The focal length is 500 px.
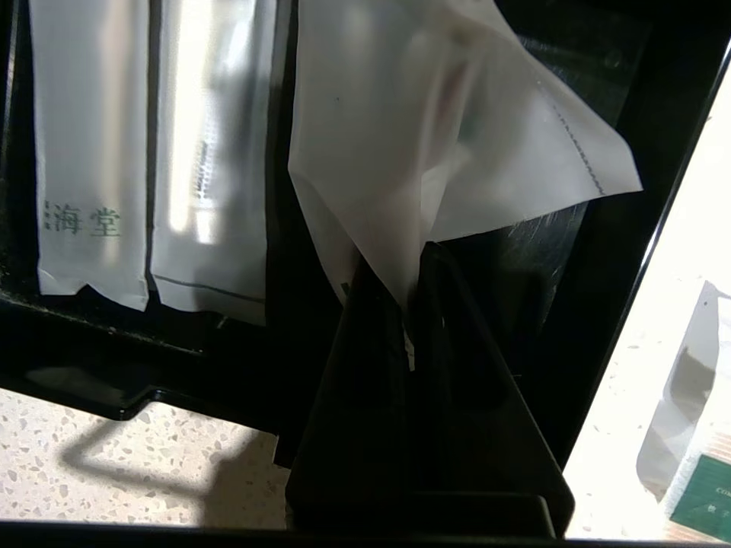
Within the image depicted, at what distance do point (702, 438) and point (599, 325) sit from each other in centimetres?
8.5

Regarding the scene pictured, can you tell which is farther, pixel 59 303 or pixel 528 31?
pixel 59 303

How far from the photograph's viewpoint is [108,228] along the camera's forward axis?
0.154m

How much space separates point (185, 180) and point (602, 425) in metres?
0.169

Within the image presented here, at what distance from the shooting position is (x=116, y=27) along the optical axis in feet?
0.482

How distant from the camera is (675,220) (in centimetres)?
17.2

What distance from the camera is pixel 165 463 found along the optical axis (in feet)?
0.634

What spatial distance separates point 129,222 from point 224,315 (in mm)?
43

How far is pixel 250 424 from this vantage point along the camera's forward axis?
150 mm

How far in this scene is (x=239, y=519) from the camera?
195 millimetres

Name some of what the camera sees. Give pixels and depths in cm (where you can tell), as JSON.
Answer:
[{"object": "translucent white packet", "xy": [447, 129]}, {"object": "teal-labelled packet", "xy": [721, 488], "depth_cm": 18.3}]

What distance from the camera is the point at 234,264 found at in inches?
6.23

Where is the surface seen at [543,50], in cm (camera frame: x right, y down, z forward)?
(5.4, -6.8, 15.3)

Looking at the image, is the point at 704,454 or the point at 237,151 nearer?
the point at 237,151

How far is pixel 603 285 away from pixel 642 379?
59 mm

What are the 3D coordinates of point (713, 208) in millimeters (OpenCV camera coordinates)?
(120, -23, 171)

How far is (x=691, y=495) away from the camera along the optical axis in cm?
18.4
